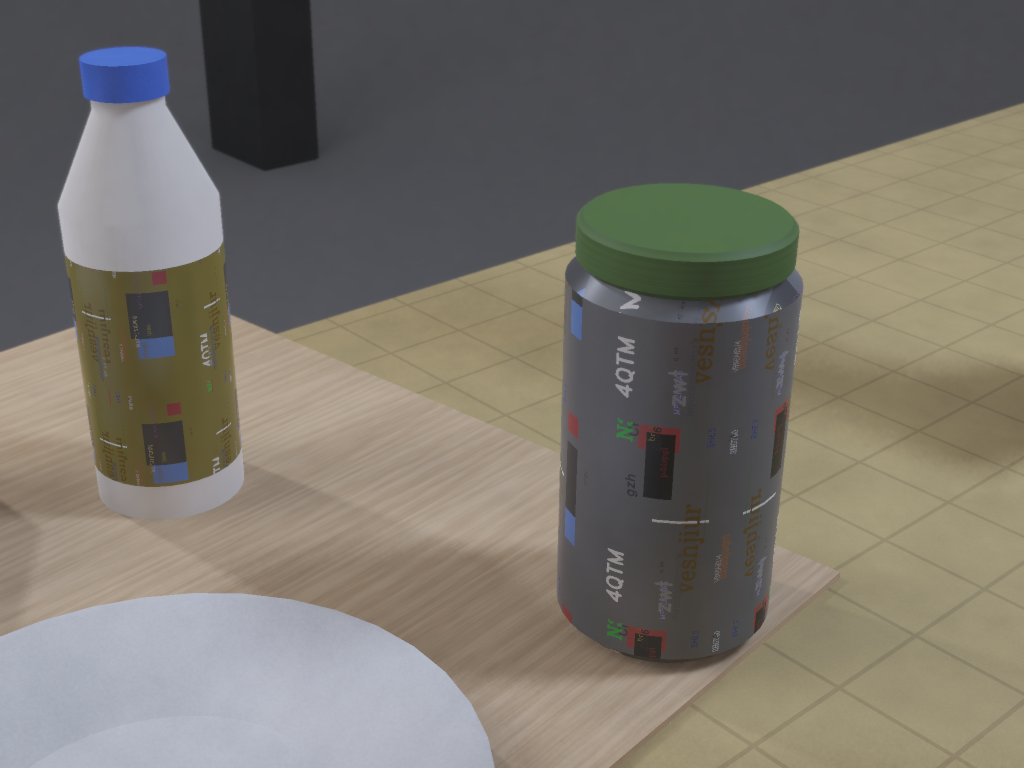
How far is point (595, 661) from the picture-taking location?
18.33 inches

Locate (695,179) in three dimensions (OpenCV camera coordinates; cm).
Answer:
(38.5, -42.9, 289.6)

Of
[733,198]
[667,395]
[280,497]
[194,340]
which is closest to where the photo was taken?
[667,395]

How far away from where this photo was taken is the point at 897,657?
474mm

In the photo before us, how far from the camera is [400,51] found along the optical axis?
393.5cm

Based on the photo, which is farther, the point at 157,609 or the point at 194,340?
the point at 194,340

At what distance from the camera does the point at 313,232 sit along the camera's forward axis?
258.8 centimetres

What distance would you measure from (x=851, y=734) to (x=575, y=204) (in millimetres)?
2354

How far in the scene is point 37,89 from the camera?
3519 millimetres

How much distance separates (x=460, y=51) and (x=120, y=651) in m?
3.647

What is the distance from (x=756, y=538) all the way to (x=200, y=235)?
0.227m

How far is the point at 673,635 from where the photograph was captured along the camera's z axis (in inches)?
17.83

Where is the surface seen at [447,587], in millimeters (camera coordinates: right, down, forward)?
(-24, 74, 504)

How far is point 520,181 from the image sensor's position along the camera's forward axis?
287.4 centimetres

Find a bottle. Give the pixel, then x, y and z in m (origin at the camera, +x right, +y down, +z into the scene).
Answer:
(149, 298), at (-0.132, -0.031, 0.503)

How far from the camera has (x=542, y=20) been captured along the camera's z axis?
433.6 cm

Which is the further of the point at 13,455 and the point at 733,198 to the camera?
the point at 13,455

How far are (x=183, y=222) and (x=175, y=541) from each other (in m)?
0.123
